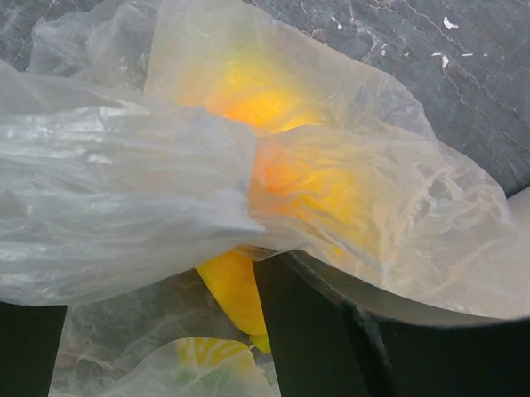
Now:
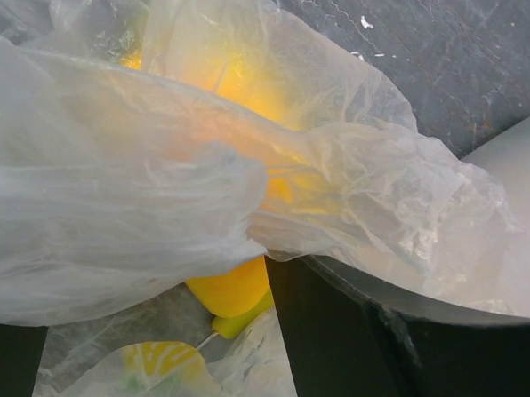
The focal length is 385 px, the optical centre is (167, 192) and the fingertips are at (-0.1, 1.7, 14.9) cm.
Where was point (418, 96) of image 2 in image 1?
[518, 95]
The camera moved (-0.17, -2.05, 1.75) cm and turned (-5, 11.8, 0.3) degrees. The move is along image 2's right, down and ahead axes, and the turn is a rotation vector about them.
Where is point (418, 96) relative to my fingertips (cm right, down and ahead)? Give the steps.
Same point in image 1: (518, 95)
Lens distortion: small
Corrected for the turn = (518, 95) rotated by (5, -11.8, -0.3) degrees = (400, 74)
Disparity in y = 74 - 96 = -22 px
Pixels from centre = 74 - 192 = -118 px
Depth = (focal length * move down - pixels from centre * move ahead) / disparity = (385 * (-2.05) - (-118) * 1.75) / (-22) = (-789.25 - (-206.5)) / (-22) = -582.75 / (-22) = 26.5 cm
Right of the camera: about 17.5 cm
Down from the camera: about -6.7 cm
From the fingertips = (right, down, depth) - fingertips = (17.5, -6.7, 26.5) - (-0.1, 1.7, 14.9) = (17.6, -8.4, 11.6) cm
Would closing now pinch that exact spot? no
